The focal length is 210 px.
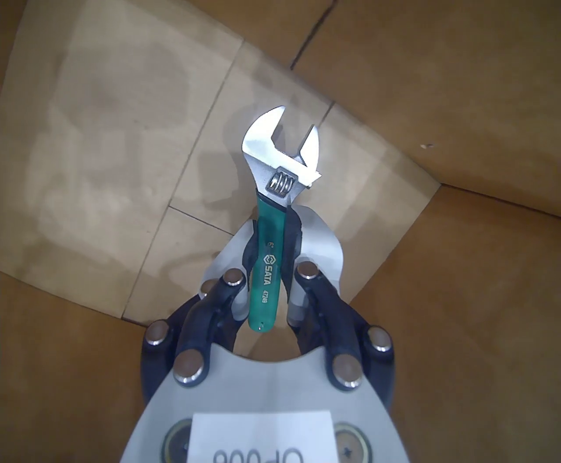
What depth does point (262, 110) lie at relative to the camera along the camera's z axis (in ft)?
0.416

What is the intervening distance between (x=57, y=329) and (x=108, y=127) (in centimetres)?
14.5

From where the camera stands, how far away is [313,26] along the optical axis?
7.6cm

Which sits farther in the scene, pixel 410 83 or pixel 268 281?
pixel 268 281

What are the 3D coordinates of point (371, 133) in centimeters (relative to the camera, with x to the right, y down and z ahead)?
(7.0, -6.3, 13.8)

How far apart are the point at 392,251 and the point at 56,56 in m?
0.263

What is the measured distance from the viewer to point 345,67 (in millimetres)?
90

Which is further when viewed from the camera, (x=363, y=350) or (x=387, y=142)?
(x=387, y=142)

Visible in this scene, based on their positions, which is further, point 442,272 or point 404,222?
point 404,222

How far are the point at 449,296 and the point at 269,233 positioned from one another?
0.116 meters

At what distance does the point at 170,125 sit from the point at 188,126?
11mm

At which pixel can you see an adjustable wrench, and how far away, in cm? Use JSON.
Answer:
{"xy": [280, 171], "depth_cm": 11.0}

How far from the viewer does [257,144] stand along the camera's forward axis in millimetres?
107

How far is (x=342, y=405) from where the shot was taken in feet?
0.165

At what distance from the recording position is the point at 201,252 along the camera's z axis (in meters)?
0.159

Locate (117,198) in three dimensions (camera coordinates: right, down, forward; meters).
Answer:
(-0.100, -0.019, 0.139)

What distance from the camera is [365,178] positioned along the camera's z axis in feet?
0.492

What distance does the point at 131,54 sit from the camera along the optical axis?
10.9 cm
